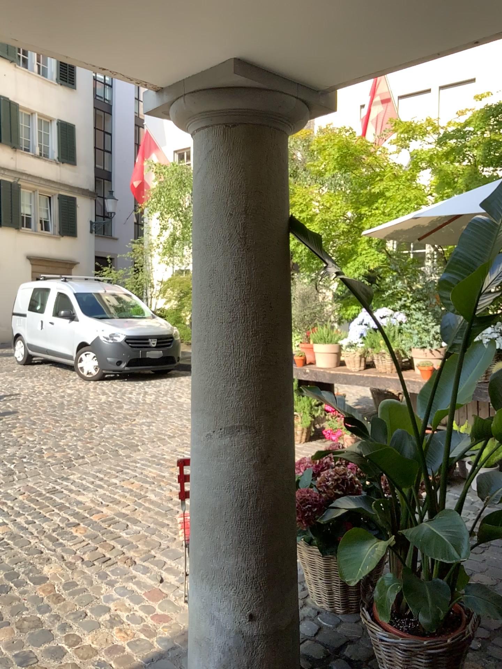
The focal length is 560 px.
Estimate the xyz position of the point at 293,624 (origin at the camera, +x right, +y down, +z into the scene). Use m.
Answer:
(0.15, 1.05, 2.01)

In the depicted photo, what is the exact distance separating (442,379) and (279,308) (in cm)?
75

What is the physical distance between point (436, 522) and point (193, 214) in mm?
1289

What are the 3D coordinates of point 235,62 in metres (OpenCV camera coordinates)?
(-0.05, -0.81, 1.69)

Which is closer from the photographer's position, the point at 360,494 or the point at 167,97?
the point at 167,97

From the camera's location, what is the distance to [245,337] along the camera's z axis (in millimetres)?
1868

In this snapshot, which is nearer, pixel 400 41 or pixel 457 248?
pixel 400 41

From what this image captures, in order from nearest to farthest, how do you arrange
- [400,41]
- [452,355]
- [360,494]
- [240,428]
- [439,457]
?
[400,41] < [240,428] < [439,457] < [452,355] < [360,494]

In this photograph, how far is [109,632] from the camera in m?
2.48

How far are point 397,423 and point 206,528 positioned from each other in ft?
2.64

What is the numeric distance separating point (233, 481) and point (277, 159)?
110 cm

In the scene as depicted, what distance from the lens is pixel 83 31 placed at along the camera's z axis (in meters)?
1.49

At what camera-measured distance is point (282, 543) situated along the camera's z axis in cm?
196

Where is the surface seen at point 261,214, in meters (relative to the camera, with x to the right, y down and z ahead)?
(0.03, -0.40, 1.87)

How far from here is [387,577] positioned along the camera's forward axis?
206 cm

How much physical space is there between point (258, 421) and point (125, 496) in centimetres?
254

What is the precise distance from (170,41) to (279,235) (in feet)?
2.24

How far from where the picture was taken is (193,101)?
6.03 ft

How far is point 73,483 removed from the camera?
437 centimetres

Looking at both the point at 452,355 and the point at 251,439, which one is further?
the point at 452,355

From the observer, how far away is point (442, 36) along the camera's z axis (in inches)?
59.0

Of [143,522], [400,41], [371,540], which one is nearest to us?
[400,41]

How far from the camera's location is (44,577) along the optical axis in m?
2.97
